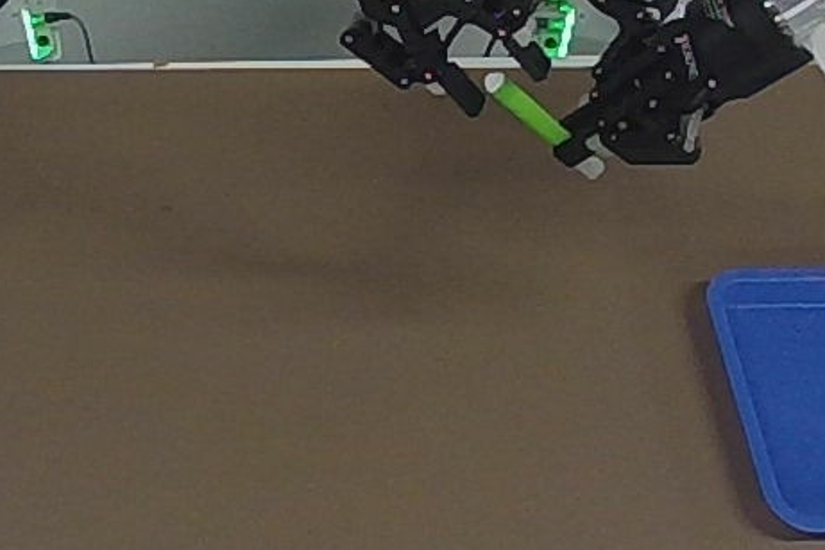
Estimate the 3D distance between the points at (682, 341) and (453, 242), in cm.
23.7
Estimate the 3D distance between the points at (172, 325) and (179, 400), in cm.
8.4
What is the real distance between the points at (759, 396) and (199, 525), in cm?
50.9
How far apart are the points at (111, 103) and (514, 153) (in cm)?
44.1
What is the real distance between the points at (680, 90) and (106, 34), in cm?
146.7
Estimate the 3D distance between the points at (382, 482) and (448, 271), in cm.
23.8
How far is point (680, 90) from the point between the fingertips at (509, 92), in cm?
11.1
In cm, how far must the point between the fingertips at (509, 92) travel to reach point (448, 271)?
35.7
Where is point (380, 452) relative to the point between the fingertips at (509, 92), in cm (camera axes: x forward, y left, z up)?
22.0, 7.3, -27.9
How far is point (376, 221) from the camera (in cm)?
111.8
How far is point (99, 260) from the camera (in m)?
1.082
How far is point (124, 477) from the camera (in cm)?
94.9
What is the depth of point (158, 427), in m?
0.977
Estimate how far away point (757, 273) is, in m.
1.053
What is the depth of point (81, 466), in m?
0.956
